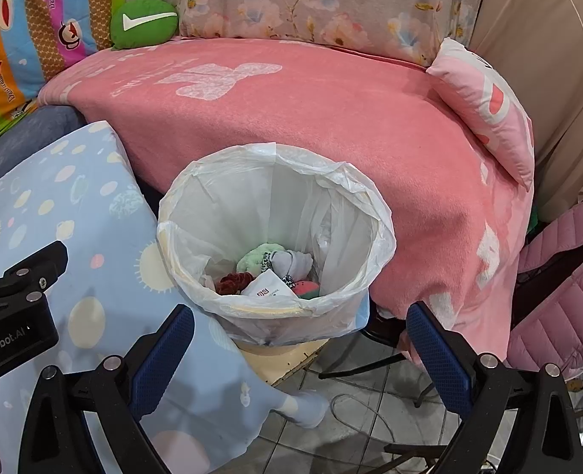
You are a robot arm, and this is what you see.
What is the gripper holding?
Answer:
Nothing, it looks empty.
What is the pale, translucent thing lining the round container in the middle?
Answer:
It is a white plastic bag.
Compute the depth of the white plastic bag seen at (223,186) in camera coordinates. Measure in centimeters. Reply in plain English.
Answer:
That's 35.7 cm.
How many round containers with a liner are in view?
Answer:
There is one lined round container.
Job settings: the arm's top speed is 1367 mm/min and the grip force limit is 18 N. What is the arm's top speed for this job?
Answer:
The arm's top speed is 1367 mm/min.
